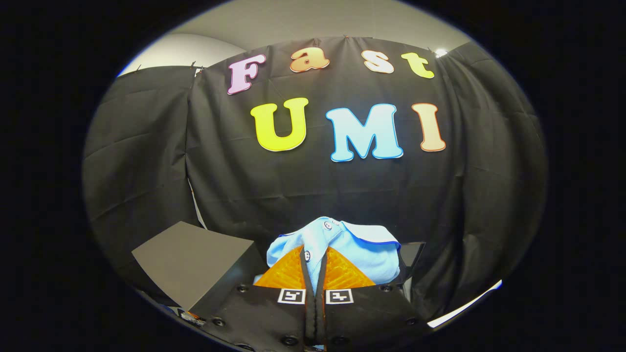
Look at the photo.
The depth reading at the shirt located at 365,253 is 5.3 inches.
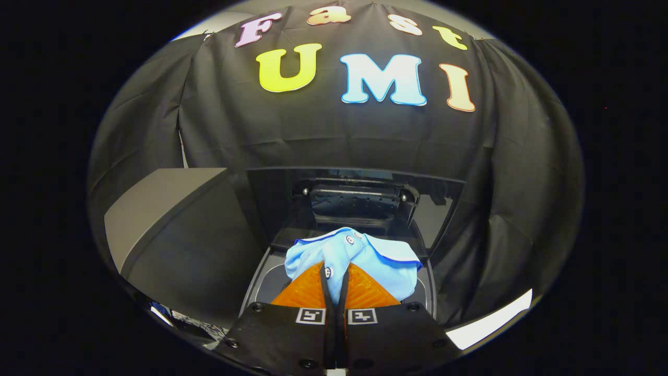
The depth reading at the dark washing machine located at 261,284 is 11.5 inches.
